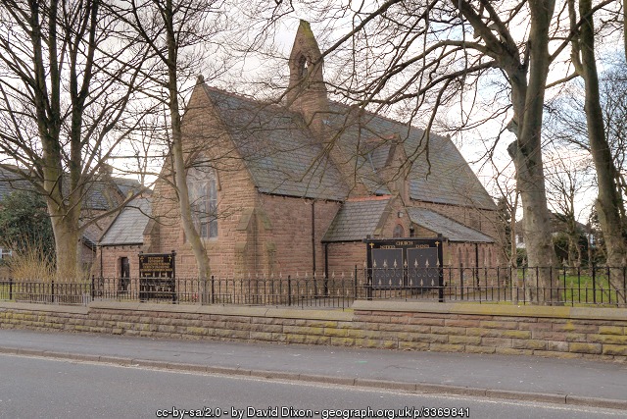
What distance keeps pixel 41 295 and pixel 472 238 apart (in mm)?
20724

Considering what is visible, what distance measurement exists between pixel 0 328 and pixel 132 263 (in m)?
11.8

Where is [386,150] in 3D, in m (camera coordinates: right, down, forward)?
(3.94, -3.18, 34.12)

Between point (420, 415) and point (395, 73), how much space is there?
7.51 meters

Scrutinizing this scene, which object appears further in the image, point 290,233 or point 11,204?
point 11,204

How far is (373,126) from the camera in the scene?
34.3 m

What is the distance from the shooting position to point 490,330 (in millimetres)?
11477

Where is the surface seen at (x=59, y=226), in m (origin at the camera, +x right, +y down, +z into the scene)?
(-8.17, 0.54, 20.30)

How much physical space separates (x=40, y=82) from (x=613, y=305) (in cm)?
1779

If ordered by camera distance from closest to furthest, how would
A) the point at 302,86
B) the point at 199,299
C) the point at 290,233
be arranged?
the point at 302,86 → the point at 199,299 → the point at 290,233

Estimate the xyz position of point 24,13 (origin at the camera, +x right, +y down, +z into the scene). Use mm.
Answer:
(-8521, -5767, 18594)

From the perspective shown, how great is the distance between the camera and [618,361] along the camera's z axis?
10.3m

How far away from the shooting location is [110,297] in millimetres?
17984

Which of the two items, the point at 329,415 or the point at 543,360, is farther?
the point at 543,360

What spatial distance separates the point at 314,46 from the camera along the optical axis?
14.6 metres

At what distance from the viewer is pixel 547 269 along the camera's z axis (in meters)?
12.4

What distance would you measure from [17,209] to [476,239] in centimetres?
2904

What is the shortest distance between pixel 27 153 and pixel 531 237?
1499 cm

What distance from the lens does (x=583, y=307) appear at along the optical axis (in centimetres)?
1084

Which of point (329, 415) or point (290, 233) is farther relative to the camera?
point (290, 233)

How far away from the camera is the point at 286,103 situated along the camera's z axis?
13266 mm

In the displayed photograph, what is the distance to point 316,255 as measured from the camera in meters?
28.3

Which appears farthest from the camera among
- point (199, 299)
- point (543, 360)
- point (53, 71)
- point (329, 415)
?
point (53, 71)
